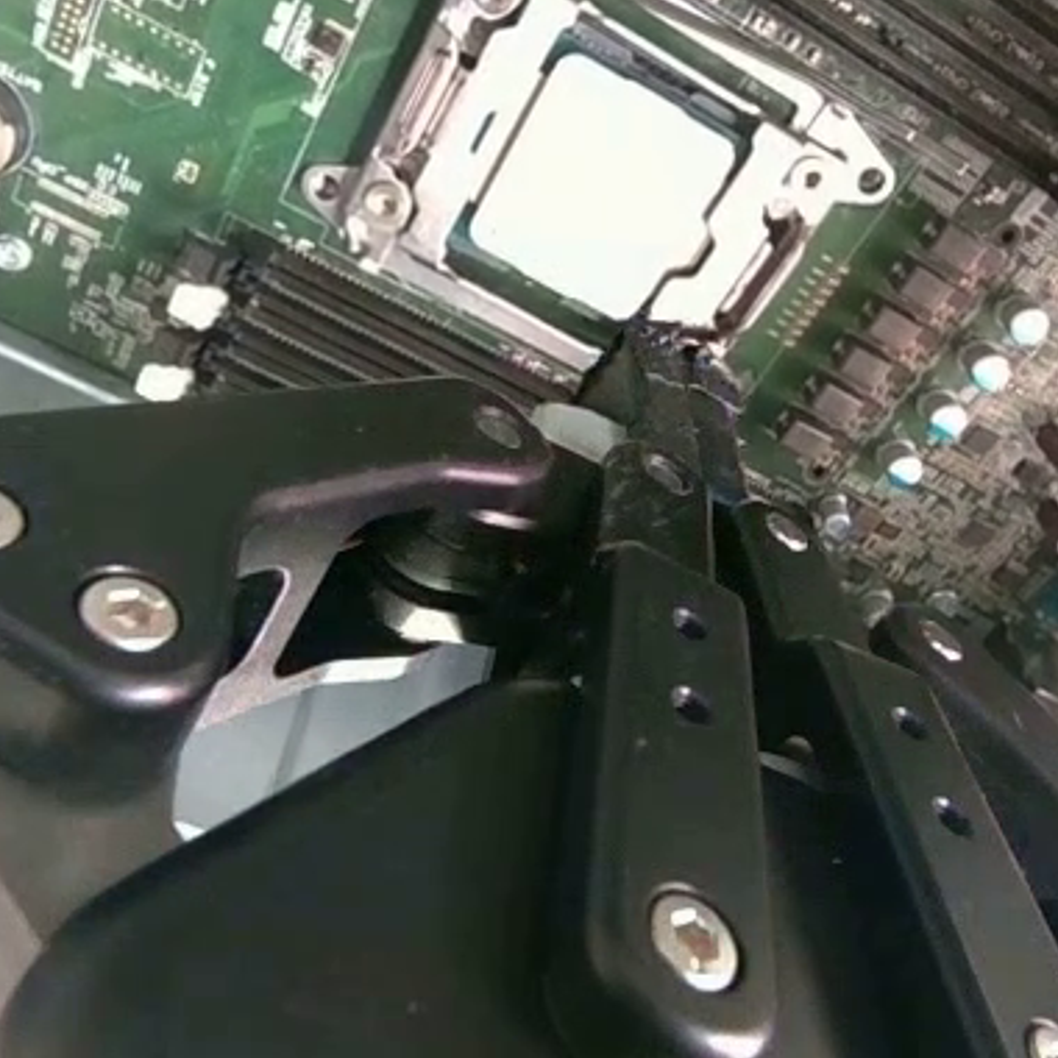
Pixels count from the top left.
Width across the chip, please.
about 41 mm
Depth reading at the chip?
about 211 mm
